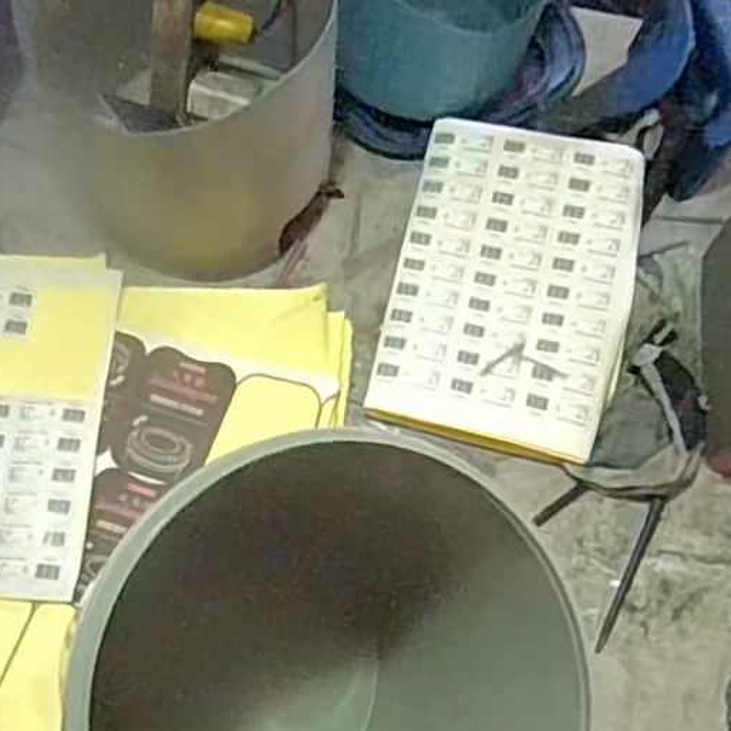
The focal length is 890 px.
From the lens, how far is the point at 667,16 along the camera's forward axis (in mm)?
847

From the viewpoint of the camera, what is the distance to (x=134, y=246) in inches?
29.87

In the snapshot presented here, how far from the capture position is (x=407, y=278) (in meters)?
0.755

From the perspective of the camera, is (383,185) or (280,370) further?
(383,185)

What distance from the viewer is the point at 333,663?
581 mm

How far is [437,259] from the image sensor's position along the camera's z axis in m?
0.763

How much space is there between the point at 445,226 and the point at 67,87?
327mm

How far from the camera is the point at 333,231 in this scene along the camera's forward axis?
810mm

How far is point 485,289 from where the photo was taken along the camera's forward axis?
2.471 ft

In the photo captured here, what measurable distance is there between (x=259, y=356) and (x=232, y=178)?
0.462 ft

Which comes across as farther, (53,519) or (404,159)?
(404,159)

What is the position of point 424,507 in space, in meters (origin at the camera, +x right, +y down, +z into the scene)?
(0.040, 0.097, 0.604)

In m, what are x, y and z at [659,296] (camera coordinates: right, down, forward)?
(0.256, -0.058, 0.798)

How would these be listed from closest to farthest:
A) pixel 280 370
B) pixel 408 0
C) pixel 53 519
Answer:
1. pixel 53 519
2. pixel 280 370
3. pixel 408 0

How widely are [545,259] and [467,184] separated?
0.096m

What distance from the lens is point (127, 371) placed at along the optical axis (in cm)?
71.7

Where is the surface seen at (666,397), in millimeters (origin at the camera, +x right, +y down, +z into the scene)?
(235, 26, 707)

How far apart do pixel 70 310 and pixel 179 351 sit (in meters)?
0.103

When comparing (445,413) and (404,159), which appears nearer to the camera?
(445,413)

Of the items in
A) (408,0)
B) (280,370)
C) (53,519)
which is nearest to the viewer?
(53,519)

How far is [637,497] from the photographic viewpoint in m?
0.711

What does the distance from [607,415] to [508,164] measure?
9.26 inches

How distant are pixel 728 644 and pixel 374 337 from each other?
0.364 metres
